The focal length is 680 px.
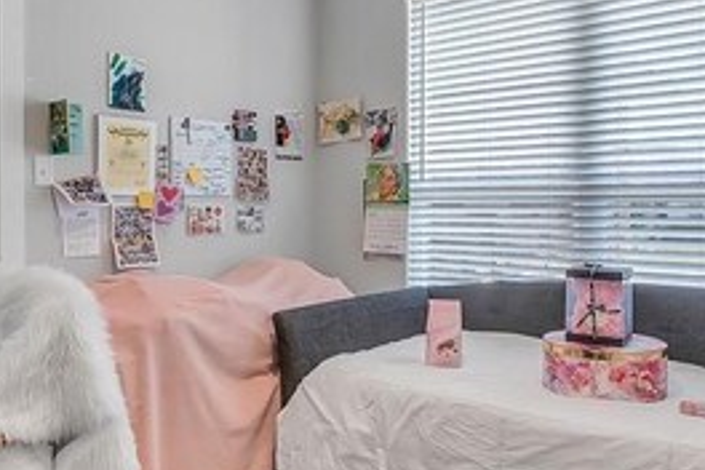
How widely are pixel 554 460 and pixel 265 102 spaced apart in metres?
2.13

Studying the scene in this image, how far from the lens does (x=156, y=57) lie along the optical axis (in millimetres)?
2756

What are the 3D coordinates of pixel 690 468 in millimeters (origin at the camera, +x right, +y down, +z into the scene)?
(767, 532, 1604)

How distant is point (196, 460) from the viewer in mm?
2186

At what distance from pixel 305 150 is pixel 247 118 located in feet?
1.41

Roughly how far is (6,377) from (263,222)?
1764 mm

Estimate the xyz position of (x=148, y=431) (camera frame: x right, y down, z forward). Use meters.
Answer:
(-0.62, 0.58, 2.03)

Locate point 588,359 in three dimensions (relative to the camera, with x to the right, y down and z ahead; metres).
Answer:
(0.68, 0.36, 2.03)

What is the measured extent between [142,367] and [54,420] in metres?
0.43

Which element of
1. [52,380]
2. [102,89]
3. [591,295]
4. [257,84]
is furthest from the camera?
[257,84]

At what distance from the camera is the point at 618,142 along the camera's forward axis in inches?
105

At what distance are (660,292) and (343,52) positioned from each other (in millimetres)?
1865

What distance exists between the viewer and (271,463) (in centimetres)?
243

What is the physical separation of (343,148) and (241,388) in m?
1.52

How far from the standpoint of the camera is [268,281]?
9.43 feet

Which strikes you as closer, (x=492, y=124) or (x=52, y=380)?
(x=52, y=380)

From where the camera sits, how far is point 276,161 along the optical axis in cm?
330

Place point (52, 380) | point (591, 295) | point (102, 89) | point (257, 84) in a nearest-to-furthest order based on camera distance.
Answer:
point (52, 380), point (591, 295), point (102, 89), point (257, 84)

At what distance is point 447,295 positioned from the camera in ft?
9.95

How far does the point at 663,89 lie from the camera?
2542 mm

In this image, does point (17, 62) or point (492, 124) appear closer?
point (17, 62)

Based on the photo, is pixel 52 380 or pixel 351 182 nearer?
pixel 52 380

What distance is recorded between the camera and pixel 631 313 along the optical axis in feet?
7.77
